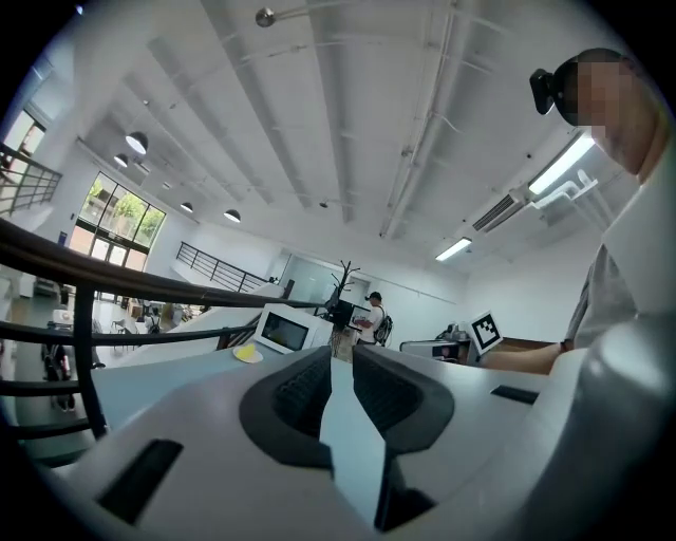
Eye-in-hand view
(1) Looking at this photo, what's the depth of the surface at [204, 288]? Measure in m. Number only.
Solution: 0.56
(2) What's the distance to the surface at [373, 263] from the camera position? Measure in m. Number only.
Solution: 4.65
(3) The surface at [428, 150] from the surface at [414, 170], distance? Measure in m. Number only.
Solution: 0.43
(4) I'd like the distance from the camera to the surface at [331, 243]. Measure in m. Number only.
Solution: 4.93
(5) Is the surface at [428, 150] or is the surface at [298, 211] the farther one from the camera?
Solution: surface at [298, 211]
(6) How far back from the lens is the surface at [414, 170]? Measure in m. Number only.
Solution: 2.12
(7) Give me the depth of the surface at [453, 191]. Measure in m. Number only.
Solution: 2.28
